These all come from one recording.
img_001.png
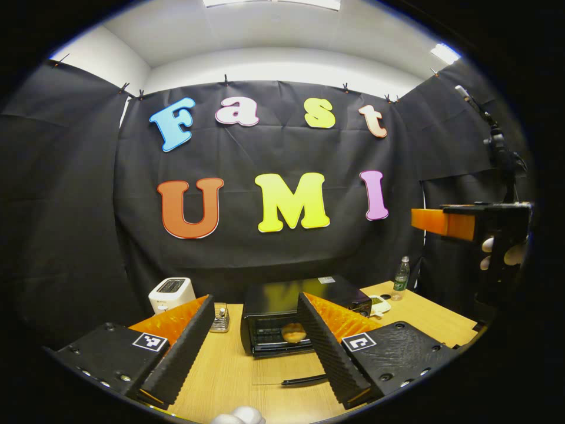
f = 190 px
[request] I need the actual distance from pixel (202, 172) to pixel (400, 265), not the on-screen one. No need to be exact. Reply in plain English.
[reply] That's roughly 91 cm.
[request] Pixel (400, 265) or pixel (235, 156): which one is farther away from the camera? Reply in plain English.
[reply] That's pixel (235, 156).
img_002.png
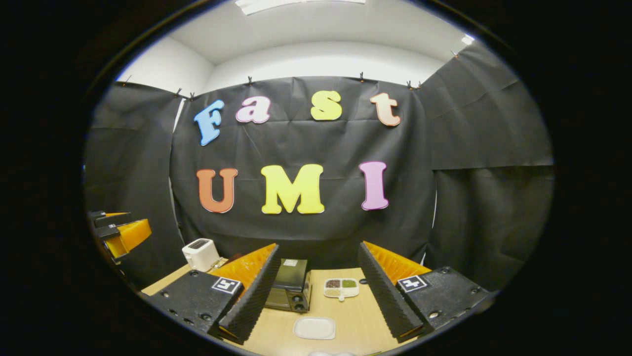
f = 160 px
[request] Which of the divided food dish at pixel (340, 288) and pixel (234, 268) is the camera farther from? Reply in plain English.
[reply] Probably the divided food dish at pixel (340, 288).
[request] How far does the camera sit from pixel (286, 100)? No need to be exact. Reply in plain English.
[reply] Around 90 cm.
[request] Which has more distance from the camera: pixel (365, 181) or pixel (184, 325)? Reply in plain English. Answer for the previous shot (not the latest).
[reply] I'd go with pixel (365, 181).
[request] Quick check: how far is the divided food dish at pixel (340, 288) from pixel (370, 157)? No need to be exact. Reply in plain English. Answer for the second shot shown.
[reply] Around 82 cm.
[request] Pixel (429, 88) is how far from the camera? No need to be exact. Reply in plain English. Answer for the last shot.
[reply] The camera is 70 cm from pixel (429, 88).
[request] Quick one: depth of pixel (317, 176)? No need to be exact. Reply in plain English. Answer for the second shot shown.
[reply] Somewhere near 89 cm.
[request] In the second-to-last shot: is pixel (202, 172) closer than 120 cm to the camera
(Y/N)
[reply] Y
